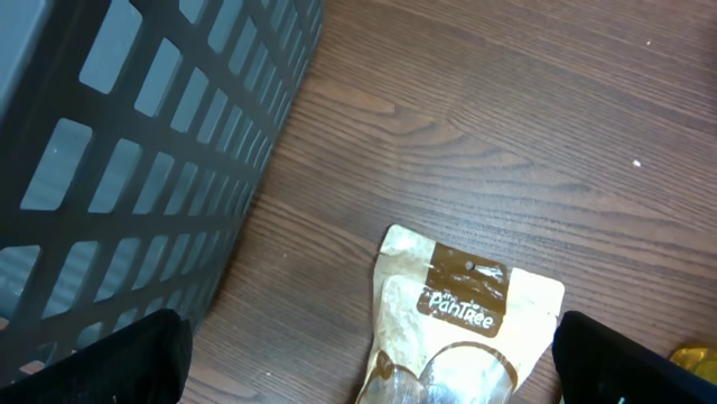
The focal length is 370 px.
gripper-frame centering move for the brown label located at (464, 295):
8.7 cm right, then 13.0 cm down
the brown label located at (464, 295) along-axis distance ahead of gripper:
16.7 cm
